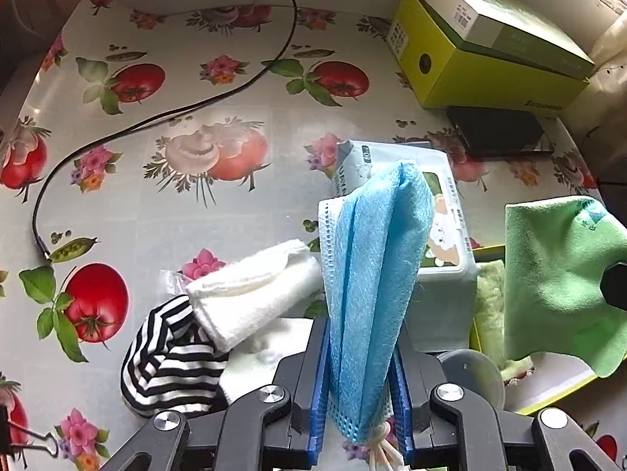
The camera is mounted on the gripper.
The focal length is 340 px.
Question: Suppose the robot spins its wrist half a turn around the camera's viewing axis. Would the blue mask then appear right or left of the socks seen at [245, 295]?
Answer: left

Question: Reading the image from its left edge, does the socks seen at [245, 295] come later than the blue mask?
Answer: no

Question: Starting at the camera, which would the arm touch after the longer straight move, the blue mask or the socks seen at [245, 295]?
Answer: the socks

